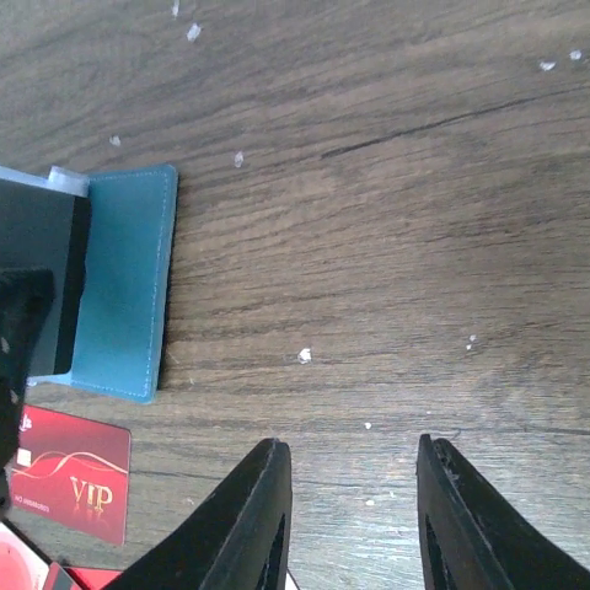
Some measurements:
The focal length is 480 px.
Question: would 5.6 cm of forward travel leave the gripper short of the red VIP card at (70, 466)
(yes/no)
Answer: Yes.

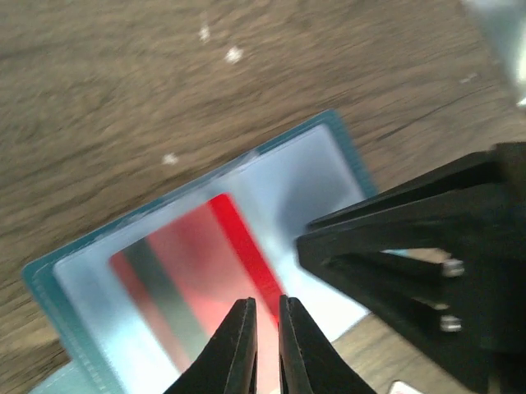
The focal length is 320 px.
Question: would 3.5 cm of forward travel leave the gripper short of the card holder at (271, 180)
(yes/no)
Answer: Yes.

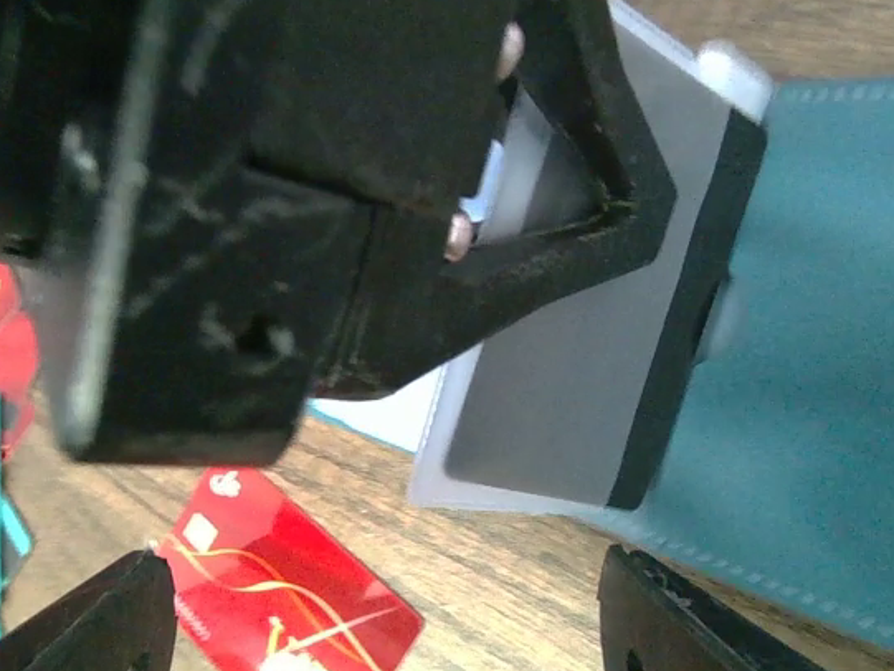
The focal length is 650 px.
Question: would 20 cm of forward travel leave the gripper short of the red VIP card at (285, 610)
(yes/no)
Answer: No.

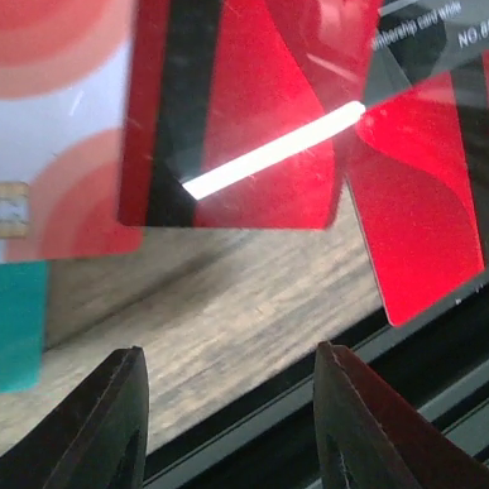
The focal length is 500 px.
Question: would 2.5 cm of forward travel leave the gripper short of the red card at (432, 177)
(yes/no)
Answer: Yes.

